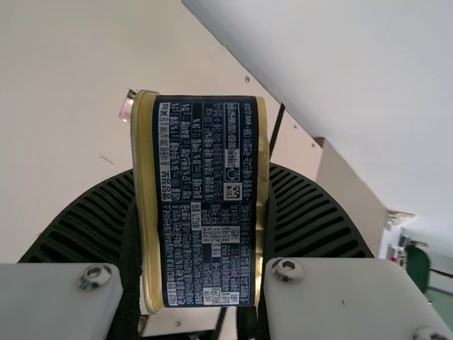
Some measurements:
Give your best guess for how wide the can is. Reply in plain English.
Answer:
My estimate is 4.8 cm.
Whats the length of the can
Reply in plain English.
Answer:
About 8.2 cm, I think.
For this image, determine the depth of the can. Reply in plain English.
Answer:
9.7 cm, roughly.
